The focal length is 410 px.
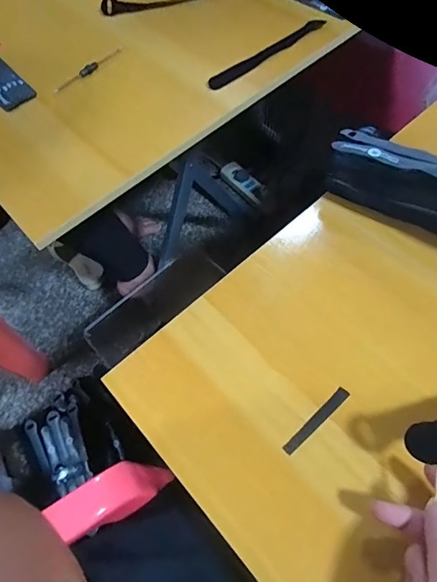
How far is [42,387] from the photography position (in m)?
0.914

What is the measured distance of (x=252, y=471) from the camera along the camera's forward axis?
32.1 cm

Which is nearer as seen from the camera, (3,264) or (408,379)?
(408,379)

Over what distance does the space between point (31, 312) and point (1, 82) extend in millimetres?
582

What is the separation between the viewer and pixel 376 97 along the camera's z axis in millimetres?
1066

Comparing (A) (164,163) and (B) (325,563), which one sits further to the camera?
(A) (164,163)

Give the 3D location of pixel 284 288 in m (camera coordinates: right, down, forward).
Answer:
(0.067, -0.003, 0.410)

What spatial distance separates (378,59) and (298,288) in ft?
2.975

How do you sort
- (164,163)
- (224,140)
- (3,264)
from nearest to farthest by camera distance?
(164,163), (3,264), (224,140)

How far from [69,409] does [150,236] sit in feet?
1.716

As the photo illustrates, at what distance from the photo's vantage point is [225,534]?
30.0cm

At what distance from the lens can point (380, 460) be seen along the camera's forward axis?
320mm

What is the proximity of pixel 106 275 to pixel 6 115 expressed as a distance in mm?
516

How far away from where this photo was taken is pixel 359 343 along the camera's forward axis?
370 millimetres

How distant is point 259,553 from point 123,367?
0.612 ft

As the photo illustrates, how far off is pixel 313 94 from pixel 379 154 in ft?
2.720

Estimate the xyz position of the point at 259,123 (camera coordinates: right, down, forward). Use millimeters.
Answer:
(122, -497, 1200)

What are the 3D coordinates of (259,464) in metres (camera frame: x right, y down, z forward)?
(0.033, 0.138, 0.323)

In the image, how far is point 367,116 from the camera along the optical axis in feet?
3.580

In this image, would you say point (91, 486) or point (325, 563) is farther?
point (91, 486)

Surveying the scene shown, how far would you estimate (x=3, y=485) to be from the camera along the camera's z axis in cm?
72.7

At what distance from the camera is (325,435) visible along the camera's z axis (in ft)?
1.092

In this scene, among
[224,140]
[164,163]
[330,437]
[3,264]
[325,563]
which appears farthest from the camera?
[224,140]
